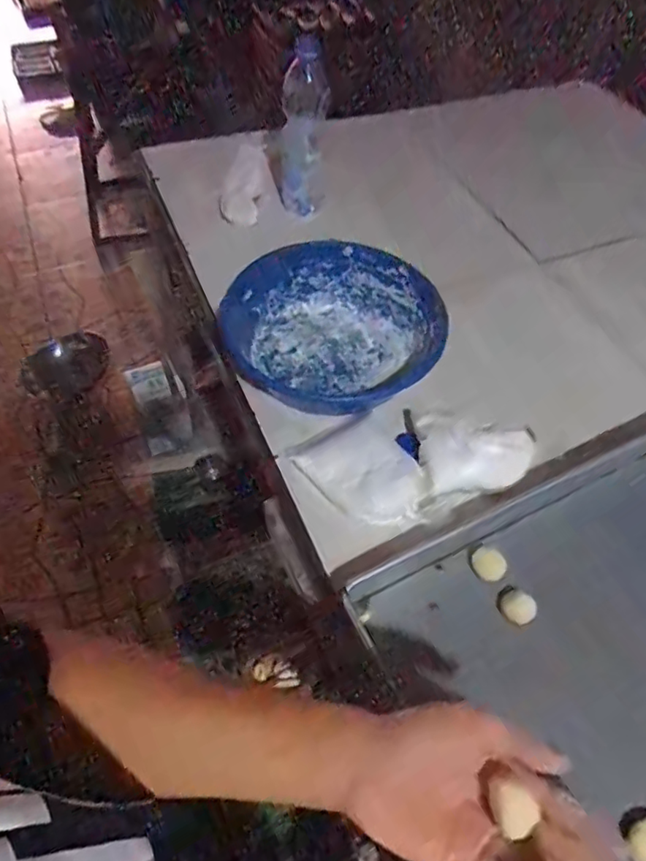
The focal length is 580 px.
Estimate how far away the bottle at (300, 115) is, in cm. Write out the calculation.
Endpoints: (314, 35), (287, 210)
Physical size ≈ 25.2 cm
Size in the image = √((314 − 287)² + (210 − 35)²) = 177 px
Depth = focal length × physical size ÷ size in the image = 580 × 25.2 ÷ 177 = 82.6 cm
